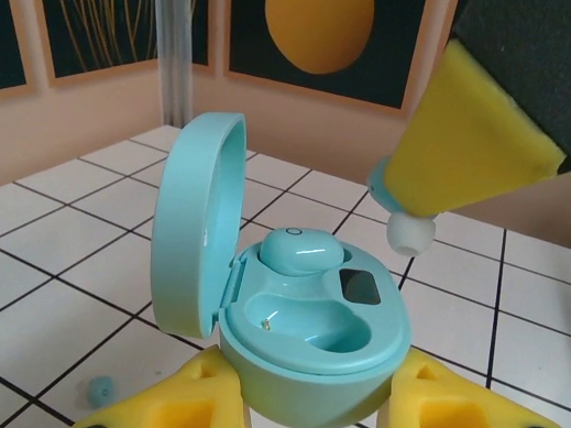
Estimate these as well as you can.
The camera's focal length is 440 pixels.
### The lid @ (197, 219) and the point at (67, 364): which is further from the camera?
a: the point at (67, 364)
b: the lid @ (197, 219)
a

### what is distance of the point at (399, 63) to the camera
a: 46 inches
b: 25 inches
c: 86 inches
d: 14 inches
b

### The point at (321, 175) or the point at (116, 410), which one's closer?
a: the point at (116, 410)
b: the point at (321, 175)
a

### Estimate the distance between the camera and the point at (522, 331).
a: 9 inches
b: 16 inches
b

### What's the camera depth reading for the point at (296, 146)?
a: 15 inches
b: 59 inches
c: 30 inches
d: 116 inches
c

